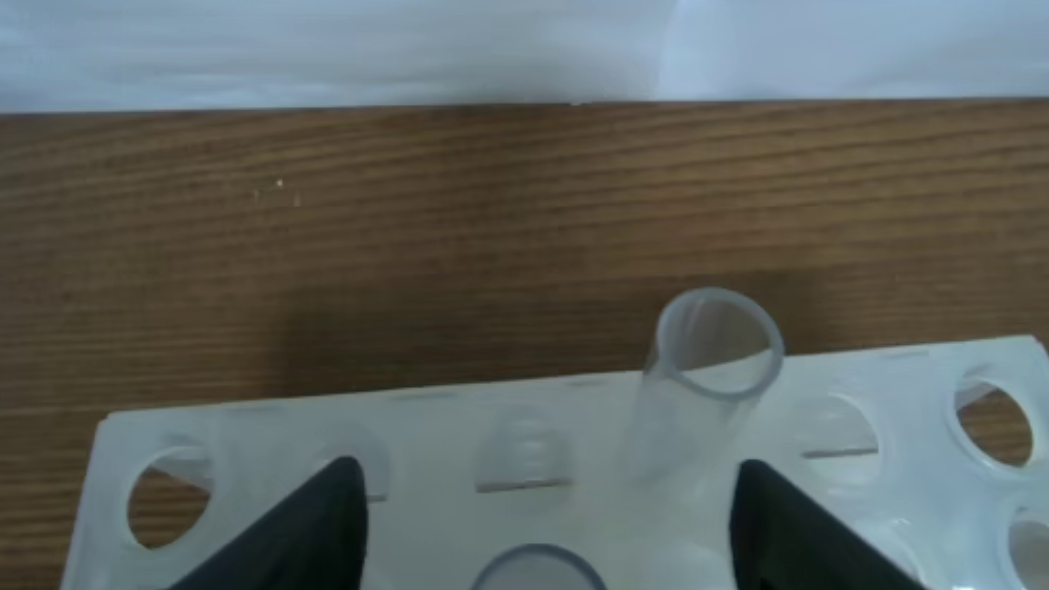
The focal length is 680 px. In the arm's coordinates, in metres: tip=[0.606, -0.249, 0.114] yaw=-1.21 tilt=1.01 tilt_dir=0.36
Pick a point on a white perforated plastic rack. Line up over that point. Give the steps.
White perforated plastic rack: pixel (921, 492)
Spot straight below the gripper: (545, 530)
Offset right in the image ≈ 0.066 m
Offset up in the image ≈ 0.008 m
Image right, in the arm's axes = (cos(yaw), sin(yaw)) = (cos(-1.21), sin(-1.21)) = (0.353, -0.936)
Image up, in the arm's axes = (-sin(yaw), cos(yaw)) = (0.936, 0.353)
Move = offset right × image right + offset up × image up = 0.066 × (0.353, -0.936) + 0.008 × (0.936, 0.353) = (0.031, -0.059) m
Target = tip + move = (0.606, -0.249) + (0.031, -0.059) = (0.637, -0.308) m
Distance to move = √(0.031² + (-0.059)²) = 0.067 m
Already lined up (within 0.02 m)? 0.067 ≥ 0.02, so no
